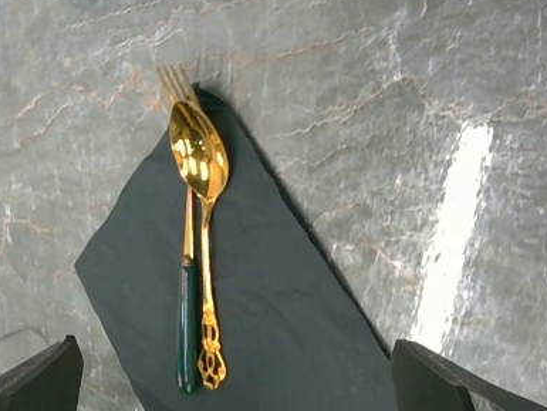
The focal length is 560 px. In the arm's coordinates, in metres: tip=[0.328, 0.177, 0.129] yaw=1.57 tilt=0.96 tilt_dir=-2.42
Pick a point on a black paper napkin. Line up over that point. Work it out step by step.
Black paper napkin: pixel (307, 388)
Where the gripper would land: (426, 284)
Gap right in the image ≈ -0.060 m
Gap up in the image ≈ -0.064 m
Image right, in the arm's axes = (cos(yaw), sin(yaw)) = (cos(1.57), sin(1.57)) = (0.001, 1.000)
Image up, in the arm's axes = (-sin(yaw), cos(yaw)) = (-1.000, 0.001)
Move = gap right * image right + gap up * image up = -0.060 * (0.001, 1.000) + (-0.064) * (-1.000, 0.001) = (0.064, -0.060) m
Goal = tip + move = (0.328, 0.177) + (0.064, -0.060) = (0.392, 0.117) m
Length of the move = sqrt(0.064^2 + (-0.060)^2) = 0.088 m
Already lined up (within 0.02 m)? 0.088 >= 0.02, so no
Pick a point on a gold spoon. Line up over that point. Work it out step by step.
Gold spoon: pixel (199, 154)
Where the gripper would land: (426, 284)
Gap right in the image ≈ -0.116 m
Gap up in the image ≈ 0.054 m
Image right, in the arm's axes = (cos(yaw), sin(yaw)) = (cos(1.57), sin(1.57)) = (0.001, 1.000)
Image up, in the arm's axes = (-sin(yaw), cos(yaw)) = (-1.000, 0.001)
Move = gap right * image right + gap up * image up = -0.116 * (0.001, 1.000) + 0.054 * (-1.000, 0.001) = (-0.054, -0.116) m
Goal = tip + move = (0.328, 0.177) + (-0.054, -0.116) = (0.274, 0.061) m
Length of the move = sqrt((-0.054)^2 + (-0.116)^2) = 0.128 m
Already lined up (within 0.02 m)? 0.128 >= 0.02, so no
